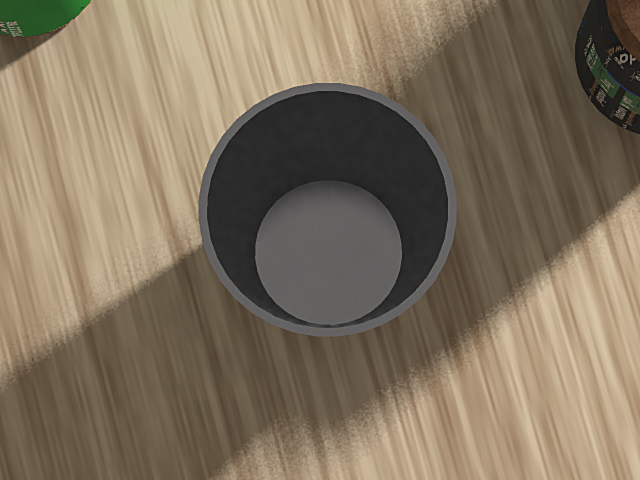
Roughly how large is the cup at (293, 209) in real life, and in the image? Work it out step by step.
Physical size ≈ 8.9 cm
Edge pixels: (199, 209), (456, 209)
Apparent size = 456 - 199 = 257 px
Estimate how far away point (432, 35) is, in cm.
88.4
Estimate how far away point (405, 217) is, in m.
0.849
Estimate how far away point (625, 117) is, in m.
0.856
